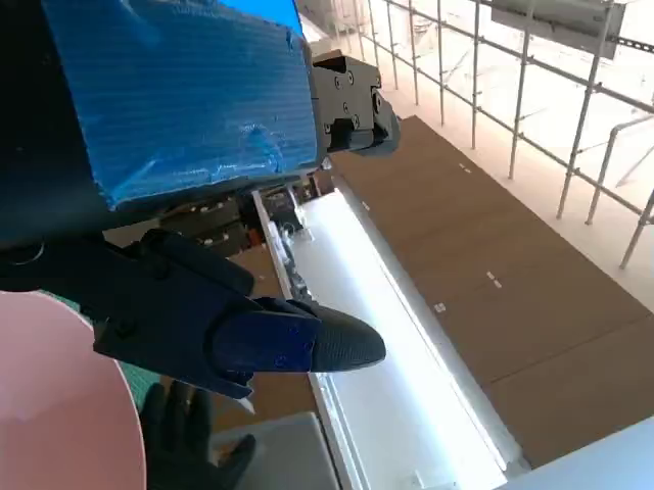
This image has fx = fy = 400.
closest between point <88, 448> and point <595, 393> = point <88, 448>
point <444, 263> depth from viewpoint (centimetres) = 237
camera proximity point <526, 365> vs point <80, 439> = point <80, 439>
